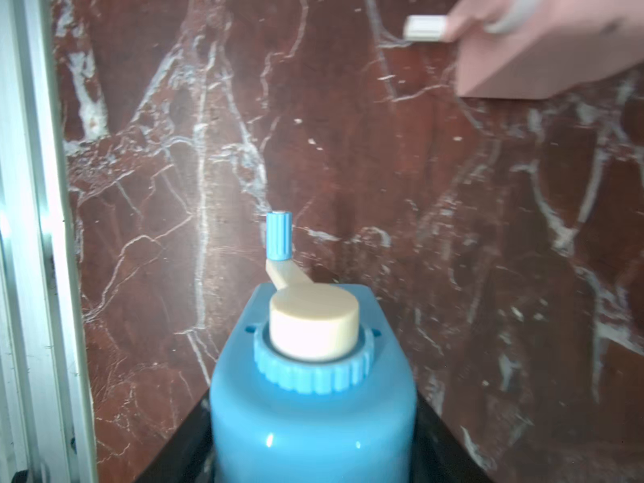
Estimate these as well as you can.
Query: I'd like the distance from the camera to point (277, 332). Roughly is fine. Write numbers in words.
Result: seven centimetres
Query: How far from the camera would you say point (387, 287) is? Roughly is fine. Write numbers in words.
Result: nineteen centimetres
Query: Guess how far point (174, 127) is from the lens. Roughly is fine. Write numbers in words.
Result: eighteen centimetres
Query: Give the range difference of point (583, 95) relative to point (224, 356). Roughly is fine. Write numbers in words.
Result: ten centimetres
Query: From this vantage point, how far off is point (184, 158)? Roughly is fine. Write numbers in words.
Result: eighteen centimetres
Query: Let me know the depth of point (370, 393). Roughly is fine. Write numbers in words.
Result: six centimetres
